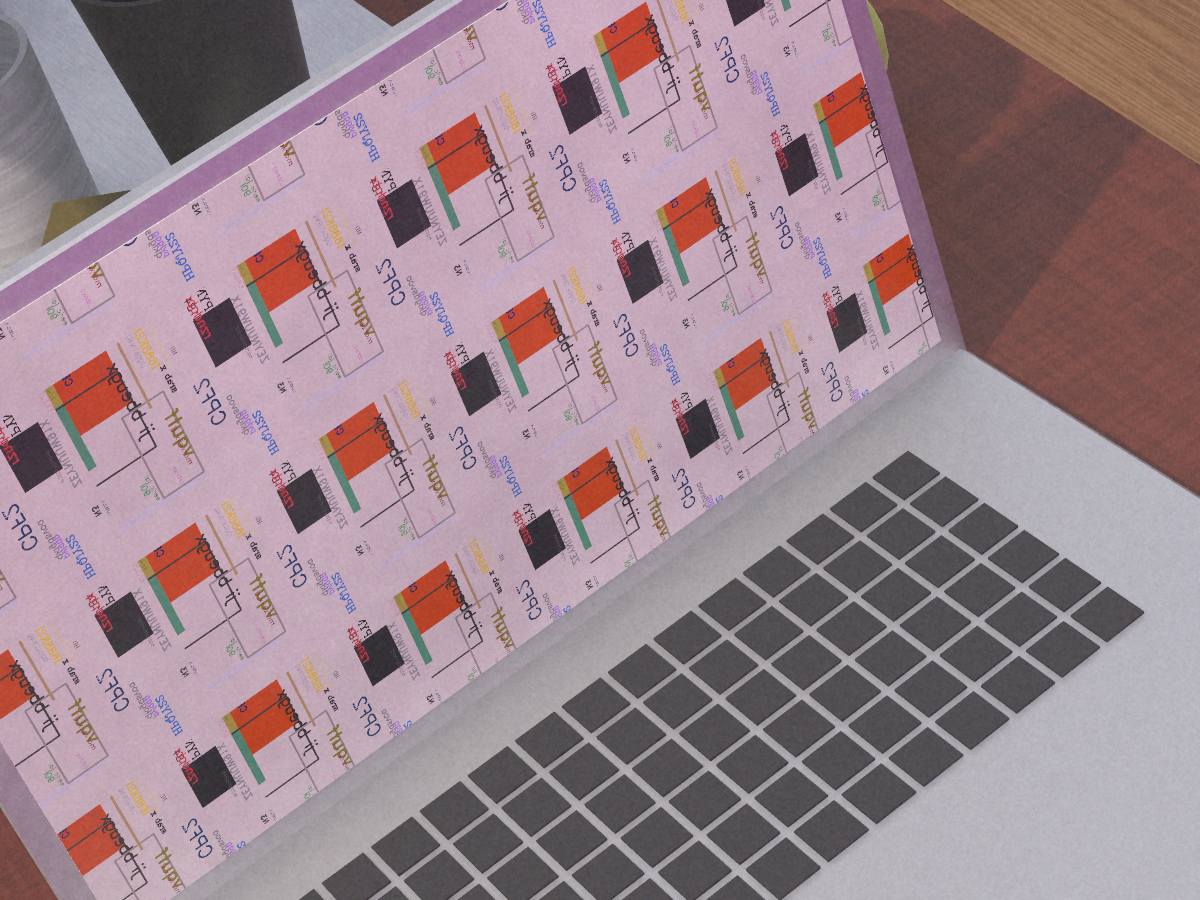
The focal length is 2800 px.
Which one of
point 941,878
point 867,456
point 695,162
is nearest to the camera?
point 941,878

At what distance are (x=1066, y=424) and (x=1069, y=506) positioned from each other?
38 mm

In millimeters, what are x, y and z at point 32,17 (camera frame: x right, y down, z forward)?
(-262, -199, 1290)

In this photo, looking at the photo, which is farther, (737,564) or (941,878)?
(737,564)

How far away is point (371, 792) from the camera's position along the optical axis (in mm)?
889

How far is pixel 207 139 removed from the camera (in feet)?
3.642

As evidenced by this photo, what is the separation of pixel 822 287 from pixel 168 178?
0.245 metres

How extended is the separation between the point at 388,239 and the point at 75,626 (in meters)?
0.145

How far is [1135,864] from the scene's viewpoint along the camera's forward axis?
800 millimetres

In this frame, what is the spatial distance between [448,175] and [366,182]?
2.8 cm

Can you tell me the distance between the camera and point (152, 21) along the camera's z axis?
3.486 ft

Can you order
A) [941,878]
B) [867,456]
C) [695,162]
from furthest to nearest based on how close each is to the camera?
[867,456]
[695,162]
[941,878]

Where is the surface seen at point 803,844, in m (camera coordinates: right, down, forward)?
(0.061, 0.118, 0.834)

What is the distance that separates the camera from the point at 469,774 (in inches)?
34.79

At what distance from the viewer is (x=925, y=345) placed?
3.156ft

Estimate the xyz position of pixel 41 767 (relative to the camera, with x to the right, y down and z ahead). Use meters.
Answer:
(-0.164, 0.093, 0.821)

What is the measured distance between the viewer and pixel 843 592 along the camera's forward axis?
90.3 centimetres

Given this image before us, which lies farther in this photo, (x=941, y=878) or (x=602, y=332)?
(x=602, y=332)

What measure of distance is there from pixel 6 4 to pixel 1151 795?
0.724m

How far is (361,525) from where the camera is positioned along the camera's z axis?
85.4cm

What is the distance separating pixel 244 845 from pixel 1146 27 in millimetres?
1463

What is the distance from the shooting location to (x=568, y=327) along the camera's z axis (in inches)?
34.29
